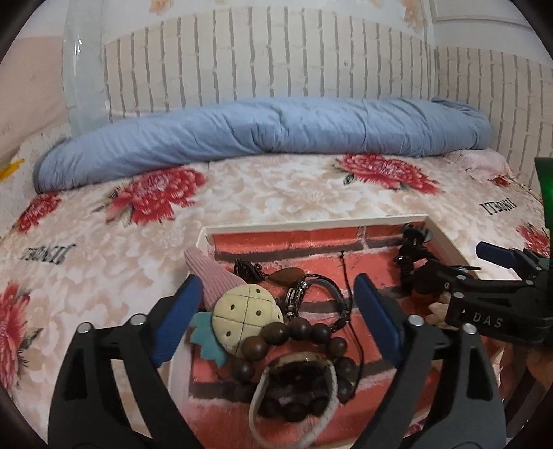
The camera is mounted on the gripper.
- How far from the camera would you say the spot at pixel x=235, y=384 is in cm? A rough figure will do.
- 13 cm
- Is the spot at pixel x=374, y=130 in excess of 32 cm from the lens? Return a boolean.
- True
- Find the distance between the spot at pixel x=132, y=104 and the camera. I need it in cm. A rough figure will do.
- 73 cm
